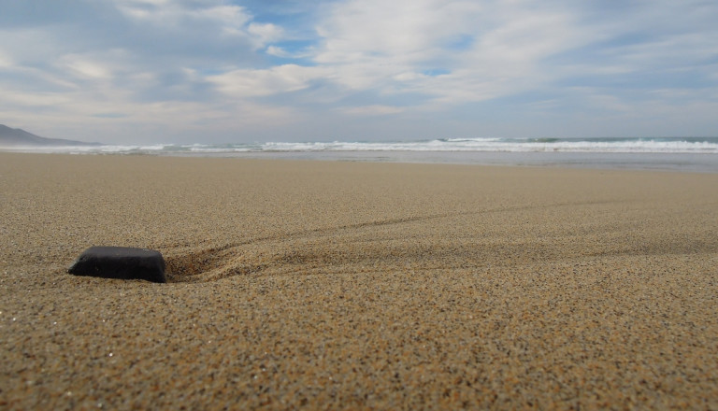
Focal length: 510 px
Measured along its longest side, the dark rock is about 5.0 cm.
In camera coordinates, the dark rock has a depth of 27.9 cm.
